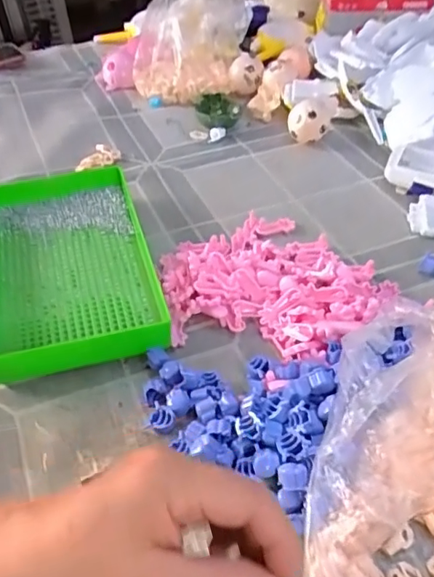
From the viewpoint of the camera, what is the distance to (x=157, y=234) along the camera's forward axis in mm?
566

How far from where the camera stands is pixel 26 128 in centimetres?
71.2

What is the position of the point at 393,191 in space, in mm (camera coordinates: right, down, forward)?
(188, -101, 605)

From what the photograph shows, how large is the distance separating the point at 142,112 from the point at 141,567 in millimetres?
666

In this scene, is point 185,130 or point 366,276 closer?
point 366,276

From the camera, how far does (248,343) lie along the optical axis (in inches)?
17.69

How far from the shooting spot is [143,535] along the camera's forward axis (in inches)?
8.04

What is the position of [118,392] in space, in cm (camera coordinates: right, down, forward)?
(-7.6, 8.1, 40.9)

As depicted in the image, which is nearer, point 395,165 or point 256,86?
point 395,165

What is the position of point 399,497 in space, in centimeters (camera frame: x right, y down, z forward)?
(10.9, 12.5, 31.5)

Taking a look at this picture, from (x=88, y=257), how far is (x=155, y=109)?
1.100 ft

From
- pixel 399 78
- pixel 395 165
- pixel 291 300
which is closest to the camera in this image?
pixel 291 300

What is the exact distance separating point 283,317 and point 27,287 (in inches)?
9.11

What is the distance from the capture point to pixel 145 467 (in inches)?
8.63

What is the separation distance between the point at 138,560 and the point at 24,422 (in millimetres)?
221

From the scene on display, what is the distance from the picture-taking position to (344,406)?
32.8cm

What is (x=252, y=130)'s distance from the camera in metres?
0.726

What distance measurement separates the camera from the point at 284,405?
1.197 ft

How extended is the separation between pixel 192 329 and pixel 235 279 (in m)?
0.056

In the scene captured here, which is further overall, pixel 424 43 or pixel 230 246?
pixel 424 43

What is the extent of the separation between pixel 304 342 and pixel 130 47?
594 millimetres

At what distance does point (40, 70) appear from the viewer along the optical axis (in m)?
0.849

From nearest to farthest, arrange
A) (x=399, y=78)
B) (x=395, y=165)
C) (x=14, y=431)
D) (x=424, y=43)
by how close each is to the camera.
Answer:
(x=14, y=431)
(x=395, y=165)
(x=399, y=78)
(x=424, y=43)
